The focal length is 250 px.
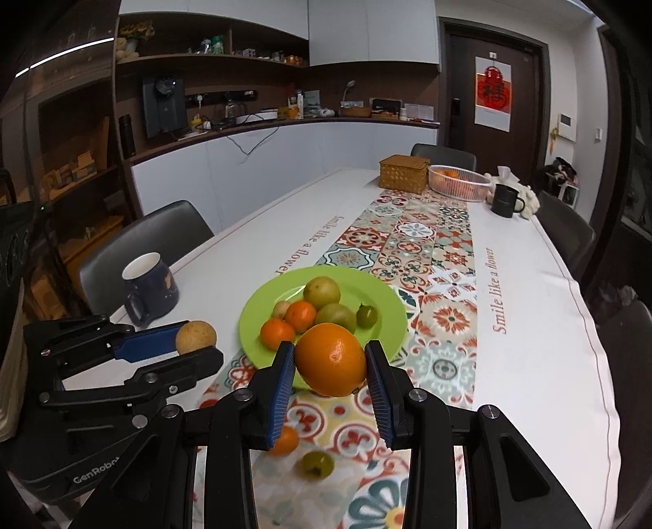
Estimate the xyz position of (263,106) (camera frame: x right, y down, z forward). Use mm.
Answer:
(-534, -1408, 1628)

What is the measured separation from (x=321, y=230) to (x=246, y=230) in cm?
19.2

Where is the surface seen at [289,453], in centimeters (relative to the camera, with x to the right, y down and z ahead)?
(-3.9, 16.8, 19.9)

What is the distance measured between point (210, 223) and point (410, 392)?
4.088 ft

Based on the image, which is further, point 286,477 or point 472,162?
point 472,162

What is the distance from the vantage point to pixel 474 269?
1.414ft

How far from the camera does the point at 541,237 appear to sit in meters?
0.566

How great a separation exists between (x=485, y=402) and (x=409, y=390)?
0.235m

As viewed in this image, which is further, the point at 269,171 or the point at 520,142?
the point at 520,142

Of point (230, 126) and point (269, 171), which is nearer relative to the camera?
point (230, 126)

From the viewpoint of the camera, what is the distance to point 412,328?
1.070ft

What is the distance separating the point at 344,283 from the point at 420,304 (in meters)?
0.122

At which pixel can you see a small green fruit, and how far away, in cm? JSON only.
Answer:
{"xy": [317, 464], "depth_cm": 17.2}

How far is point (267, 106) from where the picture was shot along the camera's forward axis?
1.659m

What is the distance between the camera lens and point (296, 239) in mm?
544

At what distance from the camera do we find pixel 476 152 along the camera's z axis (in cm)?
175.1

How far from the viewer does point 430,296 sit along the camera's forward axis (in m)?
0.376

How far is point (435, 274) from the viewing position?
0.423m
